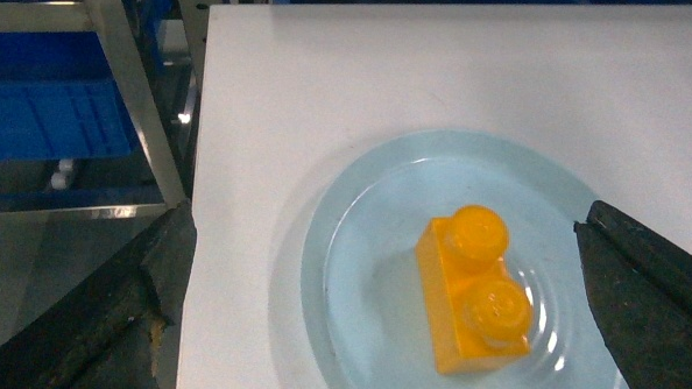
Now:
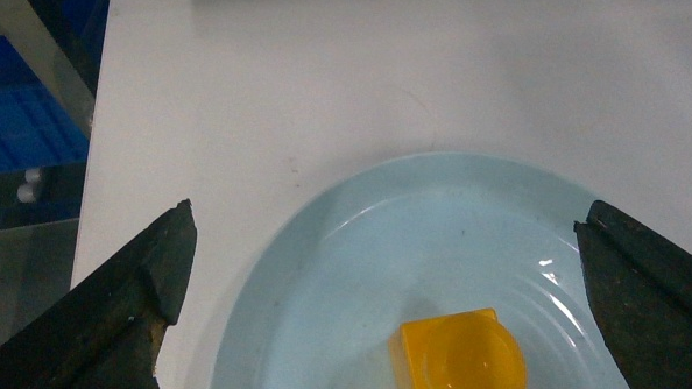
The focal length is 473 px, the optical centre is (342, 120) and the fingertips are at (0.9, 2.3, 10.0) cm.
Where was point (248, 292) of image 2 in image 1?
[322, 208]
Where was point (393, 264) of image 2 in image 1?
[418, 202]
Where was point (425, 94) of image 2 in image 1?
[442, 95]
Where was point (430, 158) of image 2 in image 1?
[447, 134]
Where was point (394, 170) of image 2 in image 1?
[421, 140]
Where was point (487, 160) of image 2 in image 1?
[489, 139]
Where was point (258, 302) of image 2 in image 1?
[327, 217]
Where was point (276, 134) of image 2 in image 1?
[335, 112]
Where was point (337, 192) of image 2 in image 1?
[381, 151]
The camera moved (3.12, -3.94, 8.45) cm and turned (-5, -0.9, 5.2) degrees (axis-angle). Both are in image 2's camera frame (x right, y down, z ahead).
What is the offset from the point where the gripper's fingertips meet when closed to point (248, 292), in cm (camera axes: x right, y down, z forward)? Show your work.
Same point in image 1: (322, 208)
Lens distortion: small
With the camera's turn undone = (322, 208) rotated by (5, 0.9, -5.2) degrees = (336, 167)
Shift in y = 167 − 292 = -125 px
Pixels from centre = 167 − 120 = 47 px
Depth = (focal length × move down − pixels from centre × move ahead) ÷ shift = (473 × (-3.94) − 47 × 8.45) ÷ (-125) = (-1863.62 − 397.15) ÷ (-125) = -2260.77 ÷ (-125) = 18.1 cm
Right of the camera = (x − centre x) × depth ÷ focal length = (248 − 342) × 18.1 ÷ 473 = -3.6 cm
Down from the camera = (y − centre y) × depth ÷ focal length = (292 − 120) × 18.1 ÷ 473 = 6.6 cm
Offset = (right, down, depth) − fingertips = (-3.6, 6.6, 18.1) − (0.9, 2.3, 10.0) = (-4.5, 4.3, 8.1) cm
Between the fingers? no
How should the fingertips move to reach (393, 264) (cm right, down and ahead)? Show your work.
Same point in image 1: (418, 202)
Lens distortion: small
With the camera's turn undone = (418, 202) rotated by (5, 0.9, -5.2) degrees = (430, 153)
Shift in y = 153 − 264 = -111 px
Pixels from centre = 153 − 120 = 33 px
Depth = (focal length × move down − pixels from centre × move ahead) ÷ shift = (473 × (-3.94) − 33 × 8.45) ÷ (-111) = (-1863.62 − 278.85) ÷ (-111) = -2142.47 ÷ (-111) = 19.3 cm
Right of the camera = (x − centre x) × depth ÷ focal length = (393 − 342) × 19.3 ÷ 473 = 2.1 cm
Down from the camera = (y − centre y) × depth ÷ focal length = (264 − 120) × 19.3 ÷ 473 = 5.9 cm
Offset = (right, down, depth) − fingertips = (2.1, 5.9, 19.3) − (0.9, 2.3, 10.0) = (1.2, 3.6, 9.3) cm
Between the fingers? no
